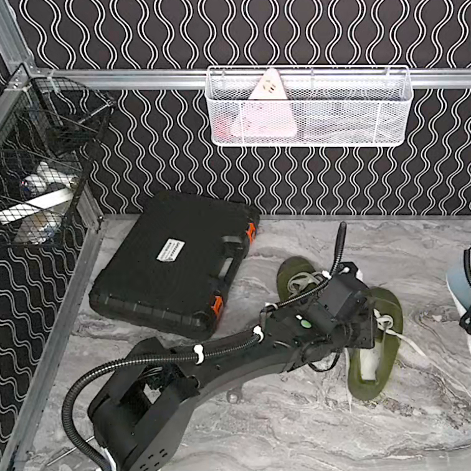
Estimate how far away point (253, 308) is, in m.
1.058
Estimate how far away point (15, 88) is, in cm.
90.4
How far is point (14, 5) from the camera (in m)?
0.859
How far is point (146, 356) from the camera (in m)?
0.497
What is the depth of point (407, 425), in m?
0.890
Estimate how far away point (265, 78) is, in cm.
90.0
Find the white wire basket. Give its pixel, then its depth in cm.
(341, 114), 96.6 cm
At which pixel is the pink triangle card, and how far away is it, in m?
(266, 111), 0.913 m
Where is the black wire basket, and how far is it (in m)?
(25, 176), 0.858 m
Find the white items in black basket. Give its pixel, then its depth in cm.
(47, 195), 76.2 cm
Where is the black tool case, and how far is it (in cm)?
(169, 259), 104.8 cm
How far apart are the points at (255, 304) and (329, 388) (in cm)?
25.9
